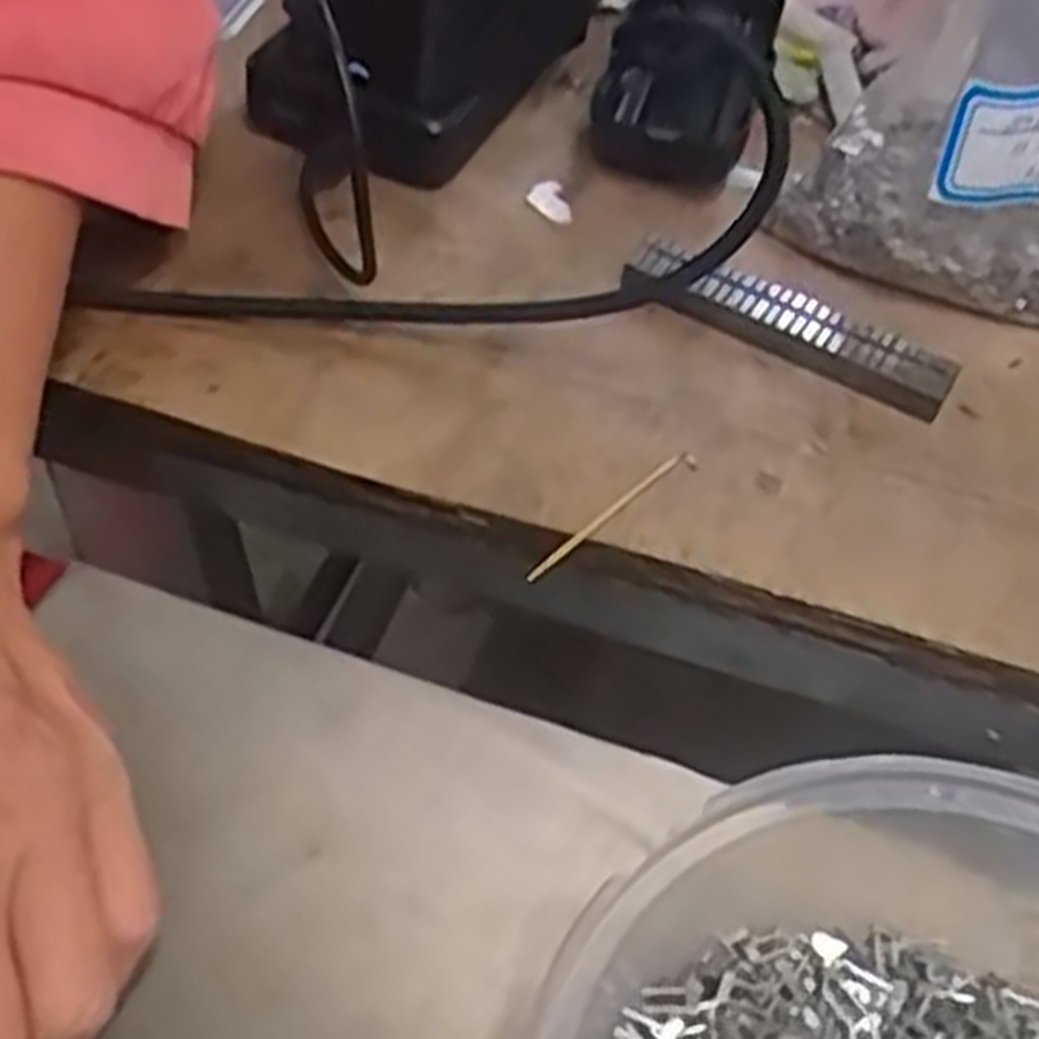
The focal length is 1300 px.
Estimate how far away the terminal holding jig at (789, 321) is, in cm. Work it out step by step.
Edge pixels: (636, 256), (948, 394)
True size ≈ 9.8 cm
Apparent size = √((948 - 636)² + (394 - 256)²) = 341 px
Distance from the camera = focal length · true size / apparent size = 1300 · 9.8 / 341 = 37.4 cm
